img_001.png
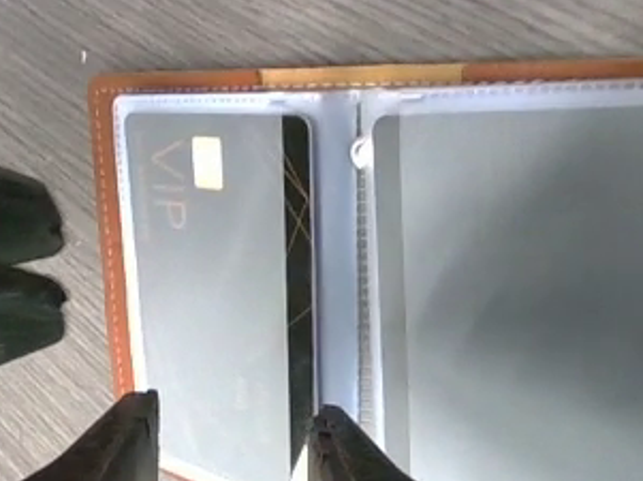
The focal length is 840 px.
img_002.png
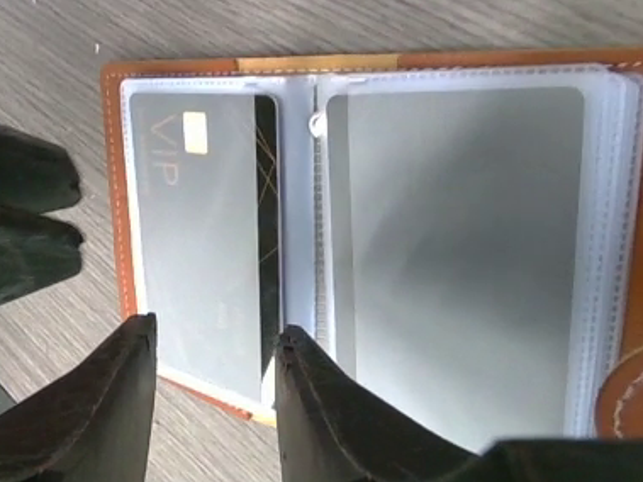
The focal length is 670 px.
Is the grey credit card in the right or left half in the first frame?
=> left
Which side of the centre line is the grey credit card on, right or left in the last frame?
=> left
